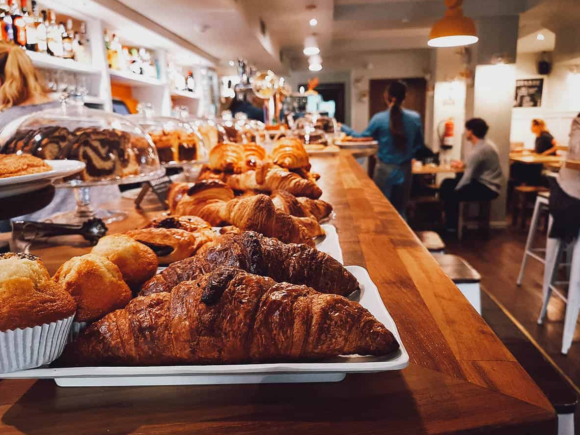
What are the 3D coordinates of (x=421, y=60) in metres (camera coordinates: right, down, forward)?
(3.46, -4.14, 11.24)

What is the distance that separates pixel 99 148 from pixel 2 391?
120 centimetres

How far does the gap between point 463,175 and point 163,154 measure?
563cm

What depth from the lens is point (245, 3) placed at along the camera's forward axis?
204 inches

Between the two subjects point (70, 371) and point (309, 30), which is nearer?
point (70, 371)

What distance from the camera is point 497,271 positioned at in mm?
4764

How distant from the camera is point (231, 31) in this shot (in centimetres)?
533

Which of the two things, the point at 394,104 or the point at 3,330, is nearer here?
the point at 3,330

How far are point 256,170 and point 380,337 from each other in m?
1.11

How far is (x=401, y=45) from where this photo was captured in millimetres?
10194

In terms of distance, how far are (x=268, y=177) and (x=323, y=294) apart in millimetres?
962

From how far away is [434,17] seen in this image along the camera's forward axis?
6862 millimetres

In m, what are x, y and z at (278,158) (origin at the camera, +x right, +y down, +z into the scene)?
(-0.05, -0.25, 1.78)

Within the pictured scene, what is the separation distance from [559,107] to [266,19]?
557cm

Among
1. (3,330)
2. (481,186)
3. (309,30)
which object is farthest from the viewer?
(309,30)

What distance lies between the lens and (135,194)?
2077 mm

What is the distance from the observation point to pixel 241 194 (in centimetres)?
166

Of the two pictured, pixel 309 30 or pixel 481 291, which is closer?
pixel 481 291

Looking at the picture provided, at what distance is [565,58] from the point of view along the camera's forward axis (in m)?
7.04

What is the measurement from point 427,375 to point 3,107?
8.79 feet

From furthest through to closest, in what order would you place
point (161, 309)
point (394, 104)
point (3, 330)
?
point (394, 104) > point (161, 309) > point (3, 330)

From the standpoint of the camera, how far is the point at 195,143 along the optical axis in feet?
6.87

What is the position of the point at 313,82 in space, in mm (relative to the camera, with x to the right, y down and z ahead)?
(277, -1619, 5137)
